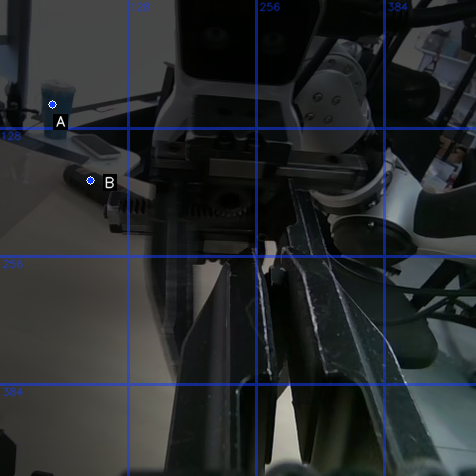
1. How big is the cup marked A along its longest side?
around 0.149 m
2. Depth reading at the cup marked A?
around 0.984 m
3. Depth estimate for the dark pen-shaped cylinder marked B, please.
around 0.565 m
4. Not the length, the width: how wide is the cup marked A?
around 0.072 m
